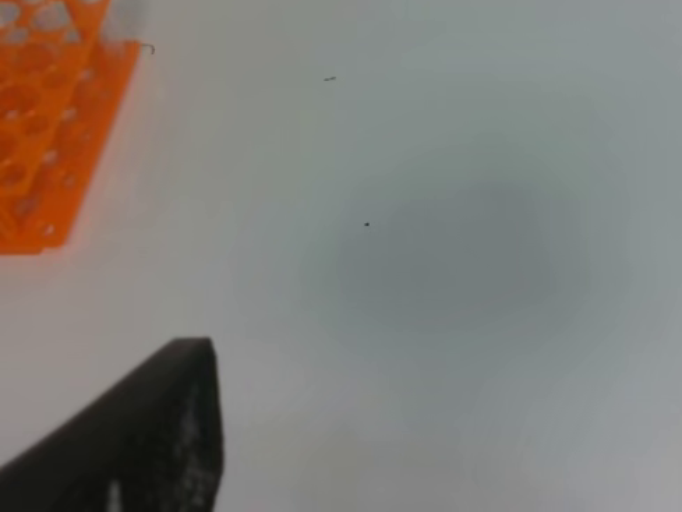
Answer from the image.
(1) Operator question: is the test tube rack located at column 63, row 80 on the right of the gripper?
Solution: no
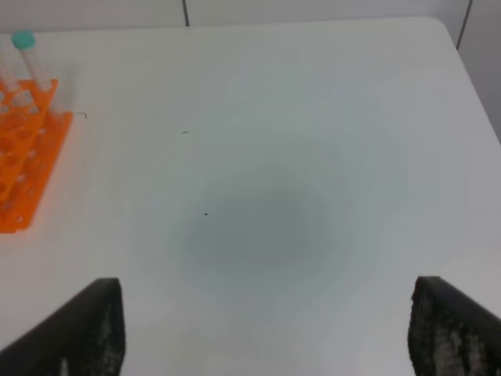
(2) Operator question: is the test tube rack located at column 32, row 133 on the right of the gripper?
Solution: no
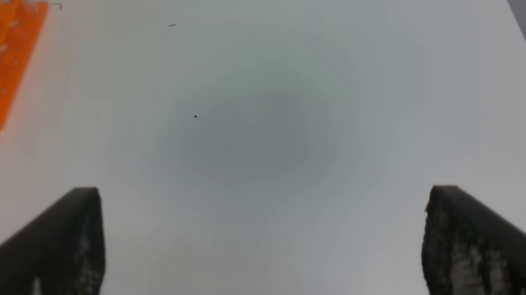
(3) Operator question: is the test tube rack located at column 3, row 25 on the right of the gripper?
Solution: no
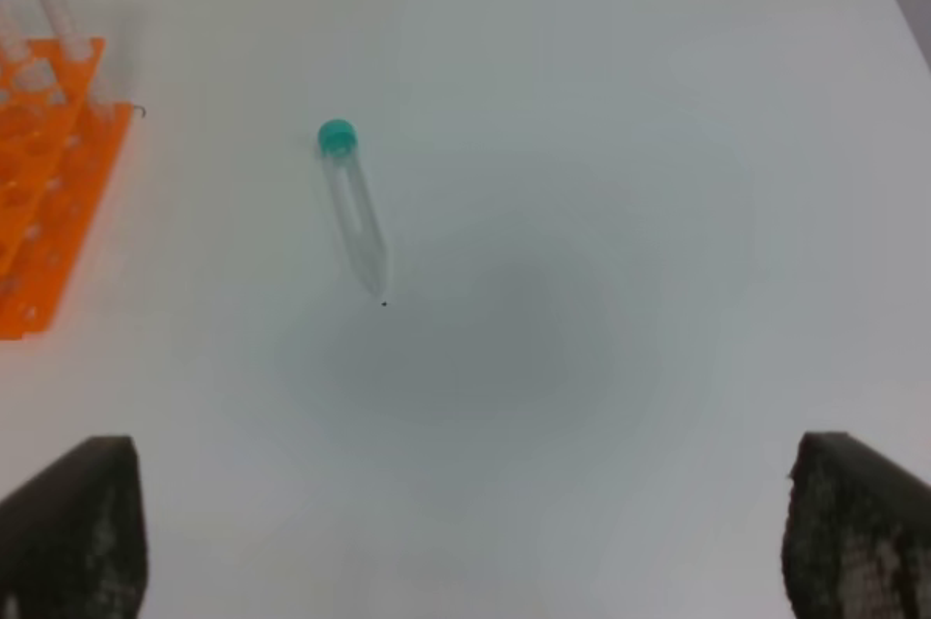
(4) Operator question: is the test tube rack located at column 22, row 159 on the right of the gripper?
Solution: no
